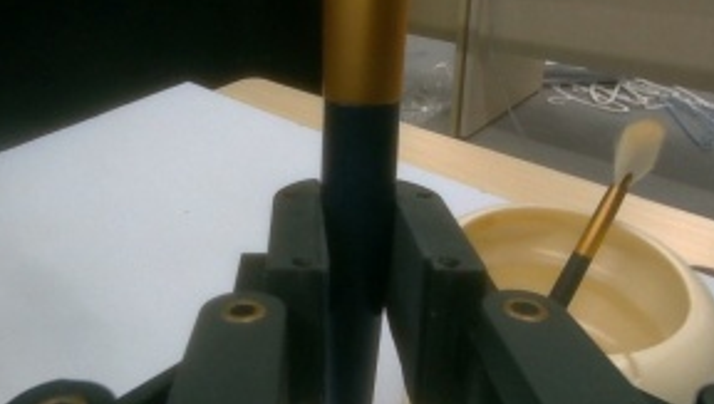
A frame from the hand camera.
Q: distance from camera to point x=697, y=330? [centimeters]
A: around 17.3 centimeters
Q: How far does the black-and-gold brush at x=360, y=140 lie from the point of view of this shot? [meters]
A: around 0.083 meters
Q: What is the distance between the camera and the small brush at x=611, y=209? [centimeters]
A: around 21.3 centimeters
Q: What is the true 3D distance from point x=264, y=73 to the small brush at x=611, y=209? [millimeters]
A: around 1168 millimeters
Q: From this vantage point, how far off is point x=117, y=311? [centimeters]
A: around 31.5 centimeters
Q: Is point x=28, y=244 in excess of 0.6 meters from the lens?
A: no
